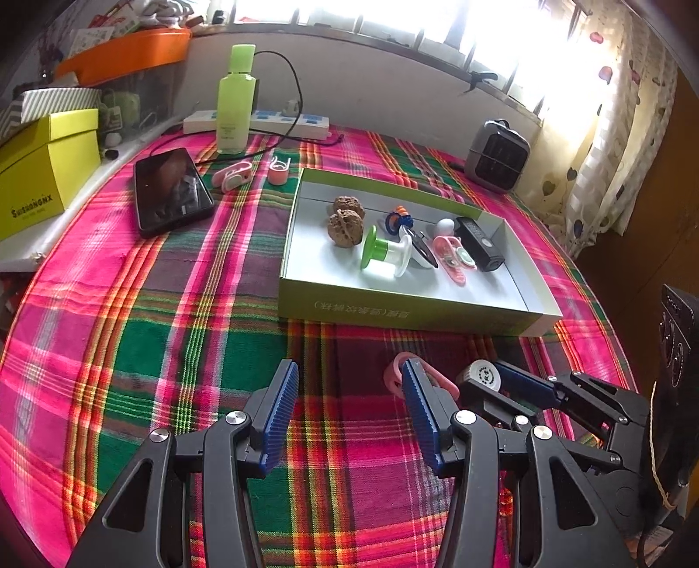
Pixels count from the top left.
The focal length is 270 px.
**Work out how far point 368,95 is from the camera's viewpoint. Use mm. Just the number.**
486

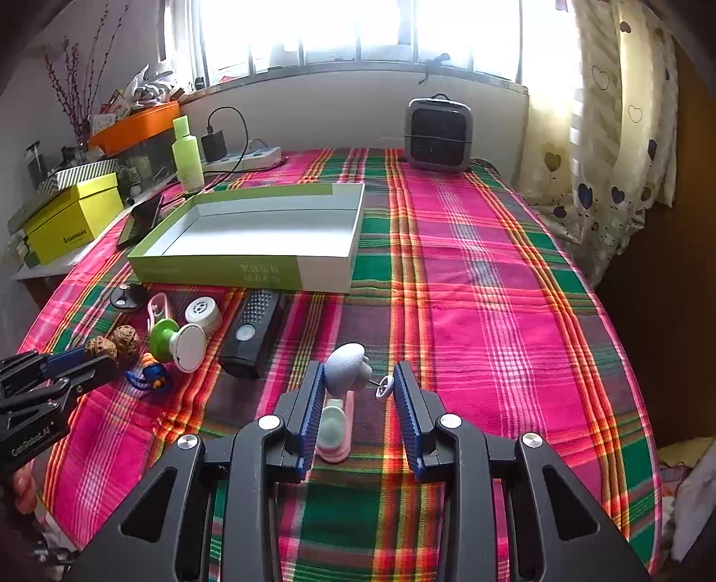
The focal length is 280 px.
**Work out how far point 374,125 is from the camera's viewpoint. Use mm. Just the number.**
583

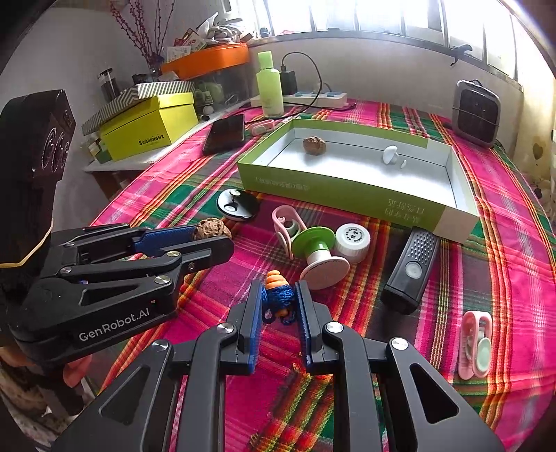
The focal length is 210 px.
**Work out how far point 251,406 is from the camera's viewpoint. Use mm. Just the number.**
97

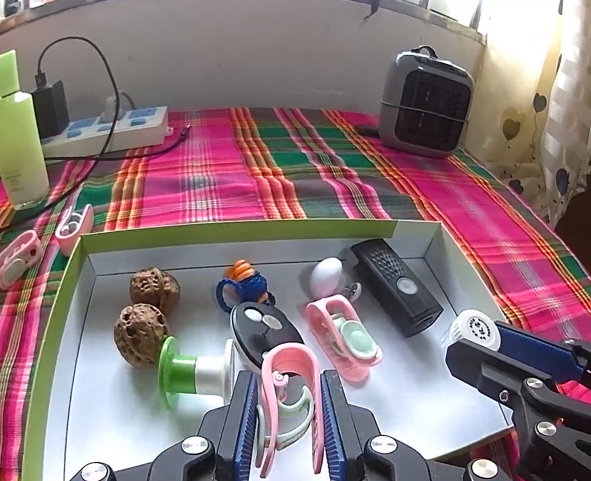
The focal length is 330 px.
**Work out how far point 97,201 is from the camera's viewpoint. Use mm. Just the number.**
256

